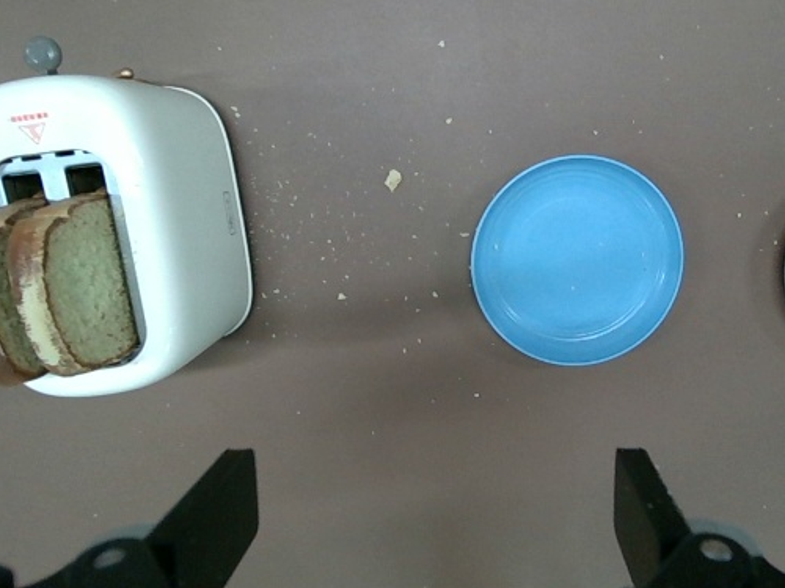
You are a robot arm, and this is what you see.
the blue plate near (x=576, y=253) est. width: 198 mm.
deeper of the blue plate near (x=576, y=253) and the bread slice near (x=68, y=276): The blue plate.
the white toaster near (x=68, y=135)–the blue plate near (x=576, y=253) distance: 415 mm.
